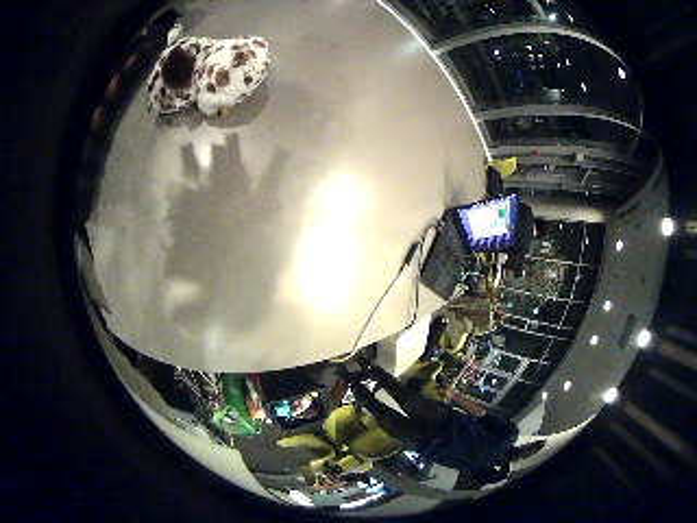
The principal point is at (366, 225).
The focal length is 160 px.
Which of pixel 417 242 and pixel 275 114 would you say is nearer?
pixel 275 114

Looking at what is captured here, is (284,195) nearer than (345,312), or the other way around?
(284,195)

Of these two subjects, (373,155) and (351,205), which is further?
(373,155)

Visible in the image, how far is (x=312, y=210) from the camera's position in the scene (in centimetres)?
23.1

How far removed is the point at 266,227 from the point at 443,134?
56.7 cm

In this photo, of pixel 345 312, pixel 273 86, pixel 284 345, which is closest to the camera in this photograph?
pixel 273 86

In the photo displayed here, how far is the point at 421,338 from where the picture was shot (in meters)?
1.306

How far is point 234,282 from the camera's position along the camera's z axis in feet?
0.534

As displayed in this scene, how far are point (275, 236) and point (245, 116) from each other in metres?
0.163

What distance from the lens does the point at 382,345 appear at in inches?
48.65

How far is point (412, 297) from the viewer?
0.445 metres

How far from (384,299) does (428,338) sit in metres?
2.500

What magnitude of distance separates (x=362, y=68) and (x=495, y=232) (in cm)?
67.8

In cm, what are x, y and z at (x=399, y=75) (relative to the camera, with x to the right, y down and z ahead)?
(7.5, -36.4, 32.6)

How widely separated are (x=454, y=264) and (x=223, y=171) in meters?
0.726

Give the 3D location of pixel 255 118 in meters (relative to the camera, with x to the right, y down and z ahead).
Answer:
(-0.147, -0.128, 0.161)

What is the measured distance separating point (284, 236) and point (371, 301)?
233 millimetres

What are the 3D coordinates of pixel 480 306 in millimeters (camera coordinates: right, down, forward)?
(954, 755, 1137)

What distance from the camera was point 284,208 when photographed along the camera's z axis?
20.4cm

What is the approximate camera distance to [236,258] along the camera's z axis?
0.165 metres

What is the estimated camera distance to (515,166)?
5.348ft

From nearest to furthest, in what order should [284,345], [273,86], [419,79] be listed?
[273,86], [284,345], [419,79]

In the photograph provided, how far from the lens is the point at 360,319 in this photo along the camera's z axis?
315mm
